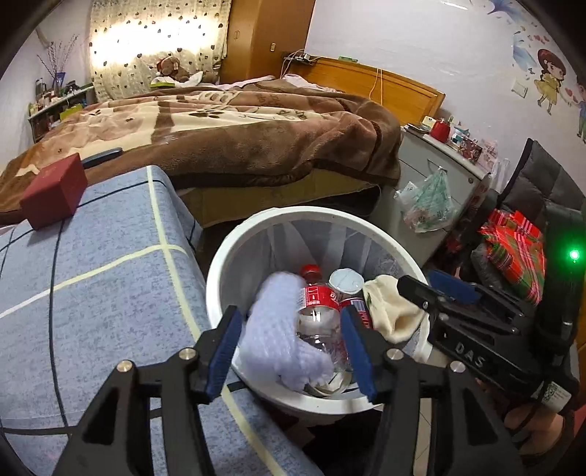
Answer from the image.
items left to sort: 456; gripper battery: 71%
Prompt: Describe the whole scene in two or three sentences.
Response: A black gripper is held over a round white bin containing plastic bottles and some crumpled items, next to a table with a blue cloth. Behind it is a bed with a brown blanket, and a curtained window is at the back. A cabinet with small items on top stands to the right of the bed.

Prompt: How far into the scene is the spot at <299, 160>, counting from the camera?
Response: 0.640 m

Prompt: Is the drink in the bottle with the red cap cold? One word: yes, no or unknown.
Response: Unknown

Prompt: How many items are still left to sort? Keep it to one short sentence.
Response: There are 456 items left to sort.

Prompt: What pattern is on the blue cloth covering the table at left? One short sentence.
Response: It has a pattern of crossing dark and pale yellow lines.

